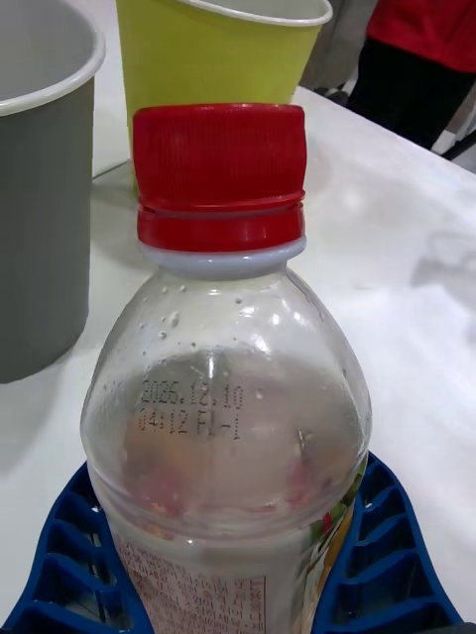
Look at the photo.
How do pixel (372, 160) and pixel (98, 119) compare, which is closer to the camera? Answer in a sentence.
Of the two, pixel (372, 160) and pixel (98, 119), the one nearest the camera is pixel (98, 119).
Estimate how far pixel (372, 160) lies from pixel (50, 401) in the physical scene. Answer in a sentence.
Taking depth into account, pixel (50, 401) and pixel (372, 160) are 652mm apart.
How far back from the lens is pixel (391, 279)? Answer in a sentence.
The distance from the camera to pixel (391, 279) is 501mm.
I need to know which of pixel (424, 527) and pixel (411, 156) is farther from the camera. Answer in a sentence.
Of pixel (424, 527) and pixel (411, 156), the camera is farther from pixel (411, 156).
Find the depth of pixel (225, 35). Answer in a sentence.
Along the camera's viewing axis, pixel (225, 35) is 305mm out.
